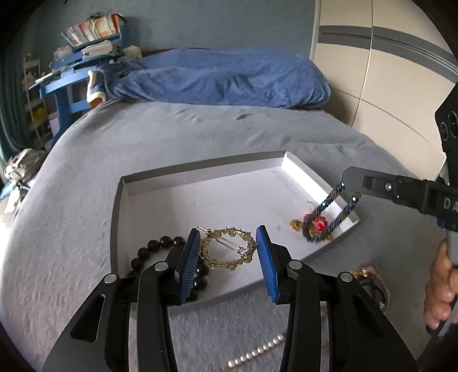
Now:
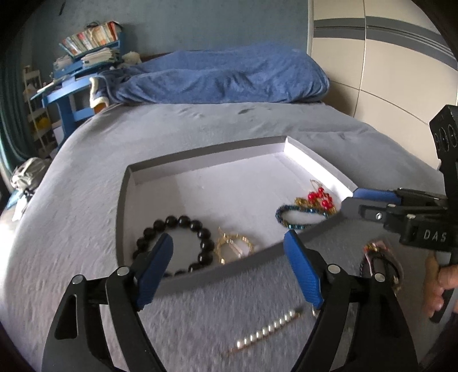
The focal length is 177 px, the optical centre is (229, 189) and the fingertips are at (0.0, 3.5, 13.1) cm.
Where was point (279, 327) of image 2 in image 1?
[268, 349]
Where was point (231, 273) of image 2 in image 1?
[224, 297]
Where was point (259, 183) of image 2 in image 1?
[255, 202]
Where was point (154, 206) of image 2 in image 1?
[148, 222]
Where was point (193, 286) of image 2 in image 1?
[187, 309]
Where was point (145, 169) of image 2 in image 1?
[139, 181]
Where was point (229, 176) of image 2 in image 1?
[225, 192]
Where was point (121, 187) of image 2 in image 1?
[115, 197]
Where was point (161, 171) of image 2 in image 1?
[155, 183]
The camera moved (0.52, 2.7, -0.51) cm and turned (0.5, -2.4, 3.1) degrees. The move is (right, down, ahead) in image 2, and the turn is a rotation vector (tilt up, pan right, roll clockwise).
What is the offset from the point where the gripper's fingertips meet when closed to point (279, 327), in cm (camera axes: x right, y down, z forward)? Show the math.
Match in image 1: (268, 349)
Lens distortion: too large to triangulate
Depth ≈ 10.8 cm
Right of the camera ≈ 4.2 cm
Down from the camera ≈ 11.3 cm
From the fingertips = (right, down, depth) − fingertips = (4.2, 11.3, 10.8) − (0.0, 3.5, 13.1) = (4.2, 7.8, -2.3) cm
Between the fingers? no
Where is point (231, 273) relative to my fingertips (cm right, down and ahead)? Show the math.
Match in image 1: (224, 297)
Lens distortion: too large to triangulate
Depth ≈ 14.0 cm
Right of the camera ≈ 0.2 cm
Down from the camera ≈ 7.2 cm
From the fingertips = (right, down, depth) − fingertips = (0.2, 7.2, 14.0) − (0.0, 3.5, 13.1) = (0.2, 3.7, 0.9) cm
Between the fingers? no
